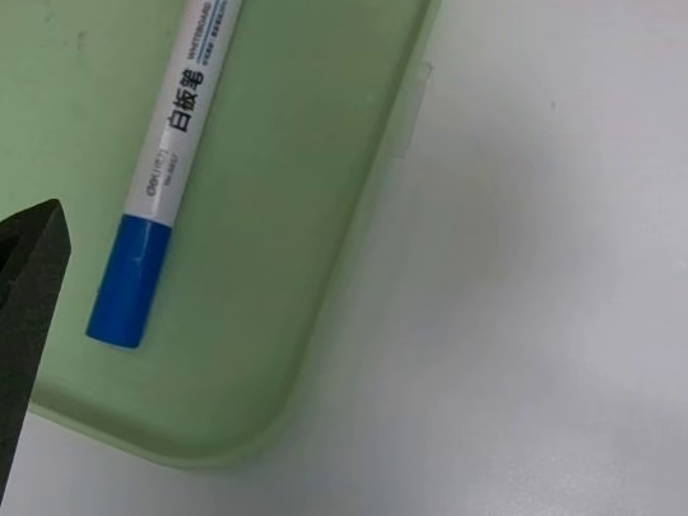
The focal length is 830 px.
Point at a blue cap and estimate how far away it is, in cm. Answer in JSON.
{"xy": [119, 315], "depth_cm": 24.5}
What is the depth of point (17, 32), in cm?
27.3
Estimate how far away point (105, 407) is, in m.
0.26
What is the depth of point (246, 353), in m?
0.25
